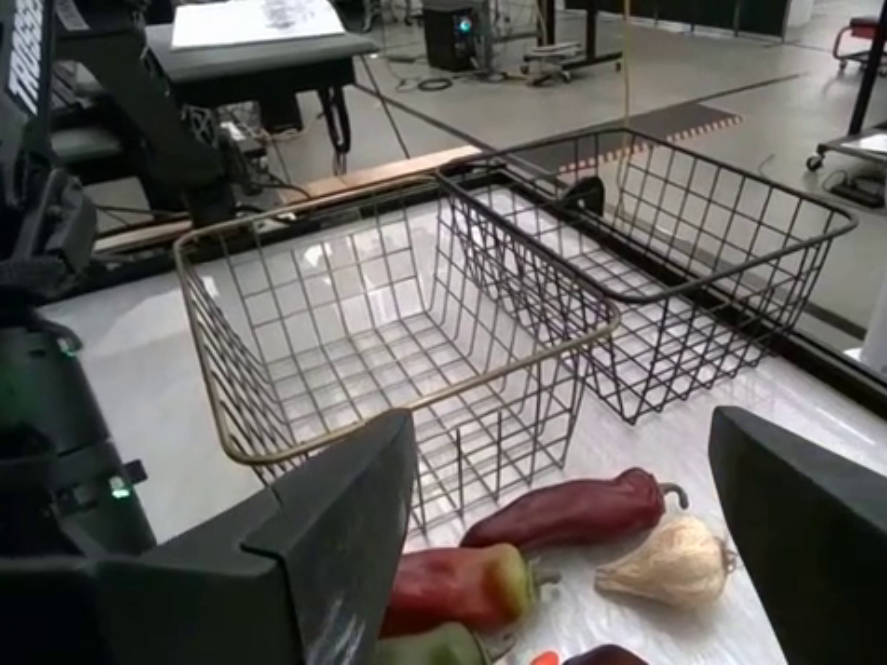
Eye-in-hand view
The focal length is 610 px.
- Estimate the distance between the camera and the pale bulb. In mm, please. Tell me briefly.
- About 314 mm.
- Estimate the distance between the camera and the red-green pepper at (453, 589). In mm, please. Tell me briefly.
- About 315 mm.
- Estimate the distance between the camera and the dark red long pepper at (574, 511). In mm, please. Tell me briefly.
- About 350 mm.
- Need to know how long the dark red long pepper at (574, 511) is before moving on. In mm, please. Tell me briefly.
- Around 120 mm long.
- The dark red long pepper at (574, 511): how wide (mm)? Tell me briefly.
- Close to 37 mm.
